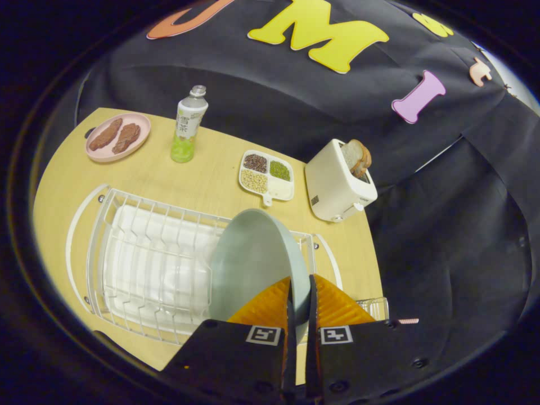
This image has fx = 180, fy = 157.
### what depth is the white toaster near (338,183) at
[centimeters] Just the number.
41.9

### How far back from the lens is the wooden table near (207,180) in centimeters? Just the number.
44.2

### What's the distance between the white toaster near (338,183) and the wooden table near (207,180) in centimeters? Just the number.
32.7

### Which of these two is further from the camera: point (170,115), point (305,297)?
point (170,115)

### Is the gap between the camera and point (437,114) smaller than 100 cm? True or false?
True.

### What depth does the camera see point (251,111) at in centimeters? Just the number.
54.6

